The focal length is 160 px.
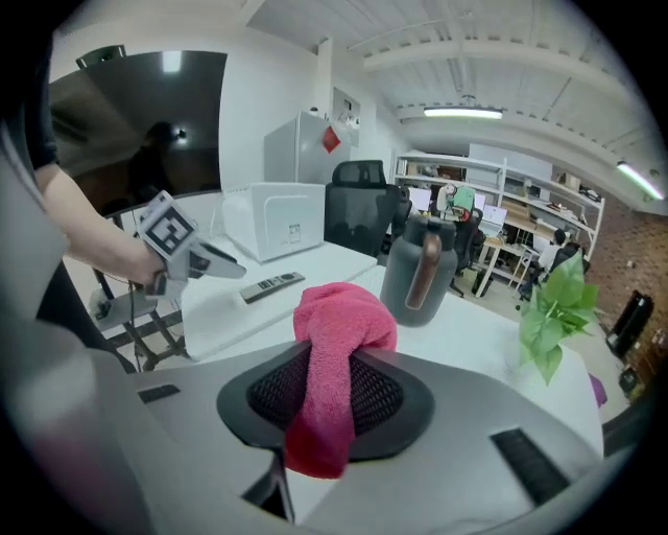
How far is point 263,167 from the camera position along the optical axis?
3.951 feet

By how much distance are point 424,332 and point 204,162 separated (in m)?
0.946

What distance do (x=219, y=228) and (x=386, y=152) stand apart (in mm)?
2966

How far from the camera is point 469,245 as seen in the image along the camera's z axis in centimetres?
125.3

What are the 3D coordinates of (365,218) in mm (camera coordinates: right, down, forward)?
(218, -281, 918)

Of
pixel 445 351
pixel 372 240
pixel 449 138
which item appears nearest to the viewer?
pixel 445 351

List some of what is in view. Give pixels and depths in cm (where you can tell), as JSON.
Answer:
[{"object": "pink cloth", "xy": [340, 355]}, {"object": "remote", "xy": [269, 284], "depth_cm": 36.7}, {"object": "green plant", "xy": [552, 302]}, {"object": "dark jug", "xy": [418, 265]}]

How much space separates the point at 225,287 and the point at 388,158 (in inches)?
129.16

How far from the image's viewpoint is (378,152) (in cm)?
225.3

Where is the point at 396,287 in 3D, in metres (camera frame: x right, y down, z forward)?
(0.128, 0.044, 0.290)

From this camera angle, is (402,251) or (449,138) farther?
(449,138)

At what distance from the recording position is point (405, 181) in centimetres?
281.2

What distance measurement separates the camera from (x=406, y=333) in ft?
0.933

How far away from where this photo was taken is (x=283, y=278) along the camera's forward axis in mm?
399

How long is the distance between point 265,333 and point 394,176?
3340 mm

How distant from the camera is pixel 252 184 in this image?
39.3 centimetres

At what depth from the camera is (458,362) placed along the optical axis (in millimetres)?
215

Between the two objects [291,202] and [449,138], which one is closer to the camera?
[291,202]
